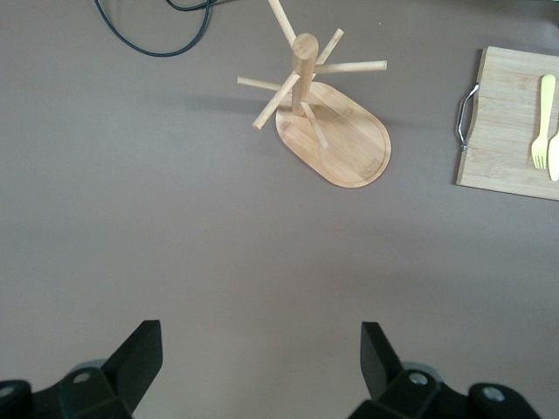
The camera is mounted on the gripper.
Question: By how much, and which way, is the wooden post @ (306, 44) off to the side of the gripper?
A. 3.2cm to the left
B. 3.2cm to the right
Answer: B

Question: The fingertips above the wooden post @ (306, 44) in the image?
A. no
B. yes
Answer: A

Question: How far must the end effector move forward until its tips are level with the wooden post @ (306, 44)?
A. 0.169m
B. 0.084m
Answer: A

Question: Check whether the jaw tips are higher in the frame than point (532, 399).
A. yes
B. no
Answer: A

